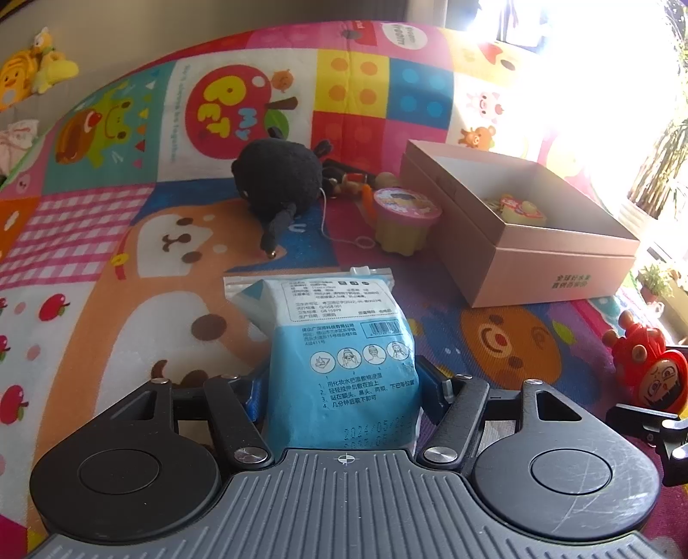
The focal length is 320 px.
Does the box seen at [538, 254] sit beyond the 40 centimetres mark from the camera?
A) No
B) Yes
A)
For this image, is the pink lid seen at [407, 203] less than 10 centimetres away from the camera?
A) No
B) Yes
A)
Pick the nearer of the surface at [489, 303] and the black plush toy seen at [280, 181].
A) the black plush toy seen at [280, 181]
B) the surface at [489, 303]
B)
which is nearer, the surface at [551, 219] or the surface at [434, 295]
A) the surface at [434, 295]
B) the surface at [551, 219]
A)
